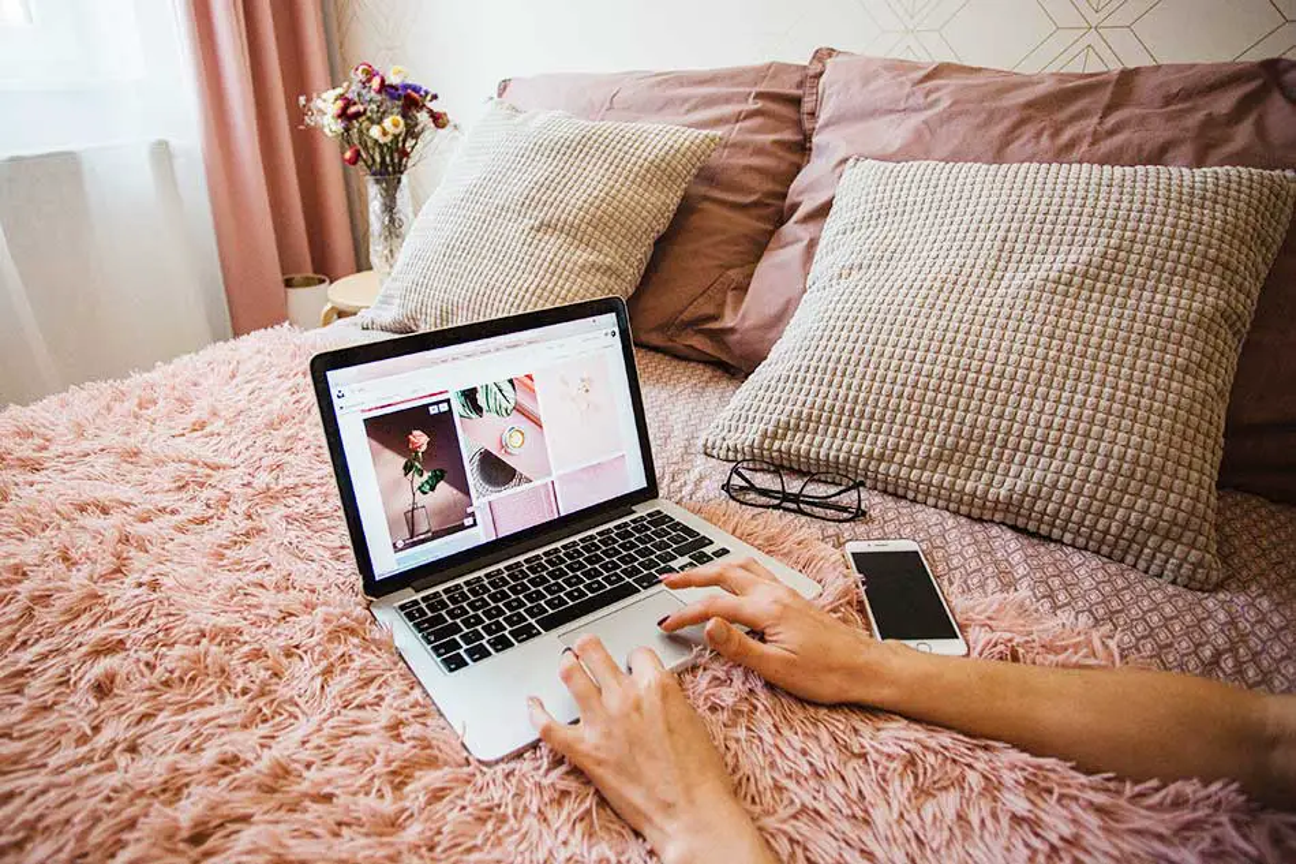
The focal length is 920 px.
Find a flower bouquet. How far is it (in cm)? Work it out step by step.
Position in the image: (379, 145)
Edge pixels: (366, 63), (390, 270)
Apparent span = √((390 - 366)² + (270 - 63)²) = 208 px
Physical span ≈ 38.1 cm
Depth = focal length × physical span / apparent span = 920 × 38.1 / 208 = 168.5 cm
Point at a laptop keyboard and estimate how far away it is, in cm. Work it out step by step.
Position in the image: (553, 587)
Edge pixels: (422, 636), (700, 533)
Apparent span = √((700 - 422)² + (636 - 533)²) = 296 px
Physical span ≈ 24.0 cm
Depth = focal length × physical span / apparent span = 920 × 24.0 / 296 = 74.6 cm
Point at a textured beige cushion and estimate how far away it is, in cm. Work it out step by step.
Position in the image: (538, 217)
Edge pixels: (360, 318), (718, 135)
Apparent span = √((718 - 360)² + (318 - 135)²) = 402 px
Physical span ≈ 52.0 cm
Depth = focal length × physical span / apparent span = 920 × 52.0 / 402 = 119.0 cm
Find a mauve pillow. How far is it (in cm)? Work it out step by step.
Position in the image: (715, 197)
Edge pixels: (680, 71), (731, 363)
Apparent span = √((731 - 680)² + (363 - 71)²) = 296 px
Physical span ≈ 40.9 cm
Depth = focal length × physical span / apparent span = 920 × 40.9 / 296 = 127.1 cm
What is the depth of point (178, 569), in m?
0.743
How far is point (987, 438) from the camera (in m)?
0.849
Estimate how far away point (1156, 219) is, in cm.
86.2
